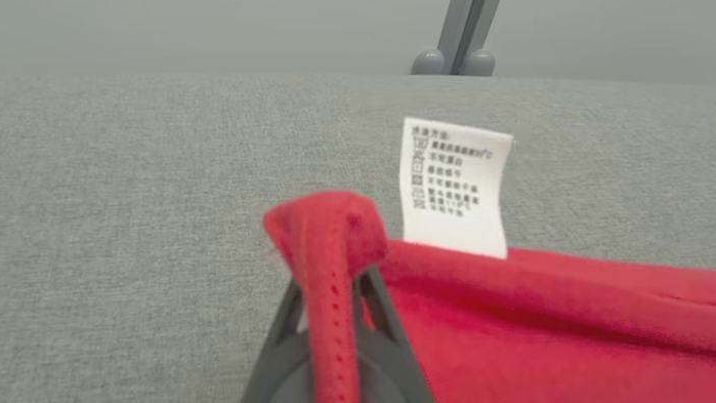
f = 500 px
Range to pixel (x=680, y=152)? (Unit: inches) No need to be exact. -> 12 in
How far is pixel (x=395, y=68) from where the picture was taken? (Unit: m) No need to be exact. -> 0.63 m
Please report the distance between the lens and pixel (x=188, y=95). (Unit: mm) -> 278 mm
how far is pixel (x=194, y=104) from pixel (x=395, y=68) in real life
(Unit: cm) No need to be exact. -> 40 cm
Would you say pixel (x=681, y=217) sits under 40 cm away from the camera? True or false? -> true
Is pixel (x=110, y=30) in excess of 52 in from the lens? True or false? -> false
